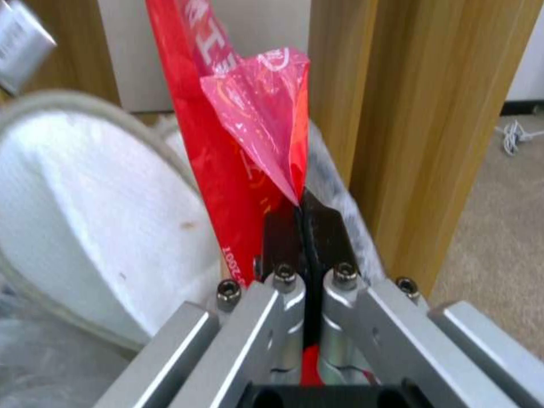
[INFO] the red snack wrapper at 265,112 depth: 12.6 cm
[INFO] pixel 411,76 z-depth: 50.0 cm
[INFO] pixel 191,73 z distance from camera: 12.6 cm
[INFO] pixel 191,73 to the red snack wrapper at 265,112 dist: 3.6 cm
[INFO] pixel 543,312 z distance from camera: 52.3 cm
